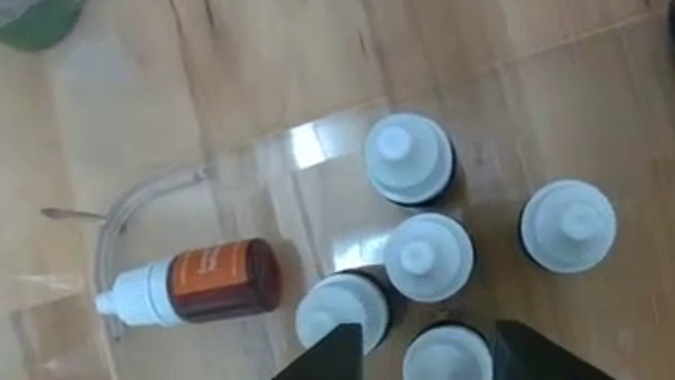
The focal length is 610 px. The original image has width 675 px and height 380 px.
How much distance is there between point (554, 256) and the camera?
0.373ft

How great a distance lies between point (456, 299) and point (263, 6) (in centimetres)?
9.6

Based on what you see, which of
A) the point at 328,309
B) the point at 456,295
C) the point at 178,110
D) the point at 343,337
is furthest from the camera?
the point at 178,110

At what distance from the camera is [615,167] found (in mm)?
147

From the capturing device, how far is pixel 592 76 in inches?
5.92

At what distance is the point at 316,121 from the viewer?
0.553 ft

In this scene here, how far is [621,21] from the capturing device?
5.91 inches

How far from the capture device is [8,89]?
19.6 centimetres

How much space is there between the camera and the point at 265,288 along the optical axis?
155 mm

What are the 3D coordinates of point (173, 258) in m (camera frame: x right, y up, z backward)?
(-0.043, -0.018, -0.165)

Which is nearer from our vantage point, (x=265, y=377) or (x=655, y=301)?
(x=655, y=301)

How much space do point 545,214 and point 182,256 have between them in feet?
0.308

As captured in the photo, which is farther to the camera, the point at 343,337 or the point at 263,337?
the point at 263,337

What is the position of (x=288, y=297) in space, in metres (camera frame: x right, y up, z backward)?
(-0.013, -0.029, -0.165)

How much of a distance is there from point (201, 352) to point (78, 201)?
59 millimetres

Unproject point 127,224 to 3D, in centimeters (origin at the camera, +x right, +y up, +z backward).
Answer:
(-6.0, -1.0, -18.1)

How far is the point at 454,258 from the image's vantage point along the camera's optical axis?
0.399 feet

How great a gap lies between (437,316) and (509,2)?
0.082 m

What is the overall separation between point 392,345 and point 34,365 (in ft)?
0.359

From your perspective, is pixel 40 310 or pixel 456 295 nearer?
pixel 456 295

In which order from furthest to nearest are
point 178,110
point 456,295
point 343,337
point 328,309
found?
1. point 178,110
2. point 456,295
3. point 328,309
4. point 343,337

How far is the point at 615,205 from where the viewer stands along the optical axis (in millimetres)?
146

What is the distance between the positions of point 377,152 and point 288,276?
5.6cm
